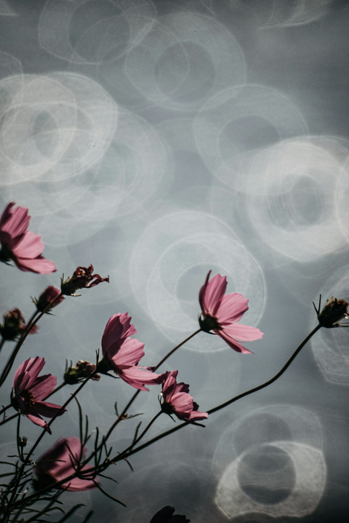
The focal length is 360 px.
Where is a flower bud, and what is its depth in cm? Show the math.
Location: (81, 281)
Edge pixels: (60, 288), (108, 276)
Size in the image = sqrt((108 - 60)**2 + (288 - 276)**2) = 49 px
Physical size ~ 4.0 cm
Distance from the camera = focal length * physical size / size in the image = 360 * 4.0 / 49 = 29.4 cm
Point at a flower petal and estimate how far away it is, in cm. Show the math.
Location: (243, 332)
Edge pixels: (223, 328), (262, 335)
Size in the image = sqrt((262 - 223)**2 + (335 - 328)**2) = 40 px
Physical size ~ 3.1 cm
Distance from the camera = focal length * physical size / size in the image = 360 * 3.1 / 40 = 27.9 cm
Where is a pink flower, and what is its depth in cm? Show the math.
Location: (225, 313)
Edge pixels: (206, 276), (250, 353)
Size in the image = sqrt((250 - 206)**2 + (353 - 276)**2) = 89 px
Physical size ~ 7.0 cm
Distance from the camera = focal length * physical size / size in the image = 360 * 7.0 / 89 = 28.3 cm
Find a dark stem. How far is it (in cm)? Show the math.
Location: (227, 402)
Edge pixels: (114, 462), (320, 327)
Size in the image = sqrt((320 - 114)**2 + (462 - 327)**2) = 246 px
Physical size ~ 16.9 cm
Distance from the camera = focal length * physical size / size in the image = 360 * 16.9 / 246 = 24.7 cm
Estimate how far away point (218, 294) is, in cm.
28.5
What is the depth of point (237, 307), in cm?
29.2
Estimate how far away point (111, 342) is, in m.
0.258
